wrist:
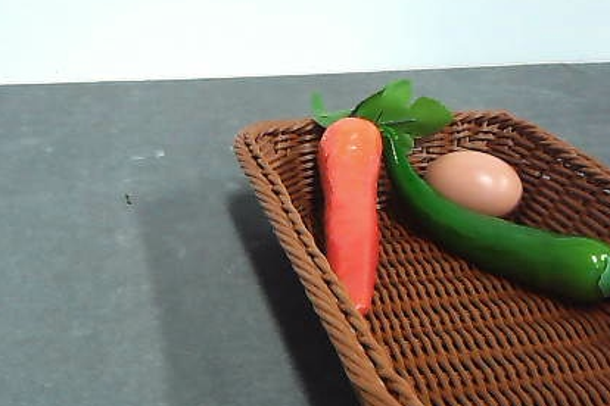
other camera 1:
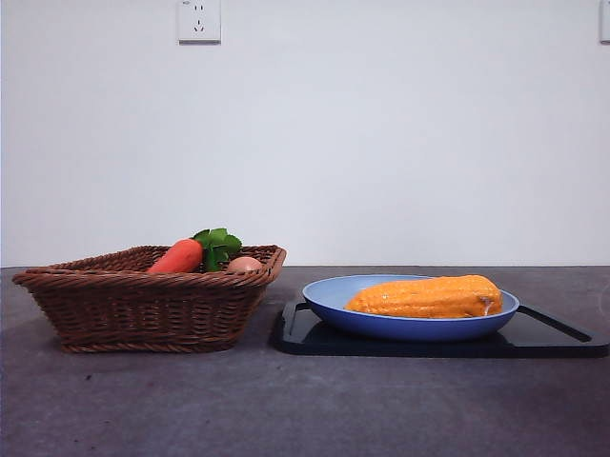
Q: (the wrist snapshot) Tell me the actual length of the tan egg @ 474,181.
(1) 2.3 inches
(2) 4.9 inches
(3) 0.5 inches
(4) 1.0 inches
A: (1) 2.3 inches
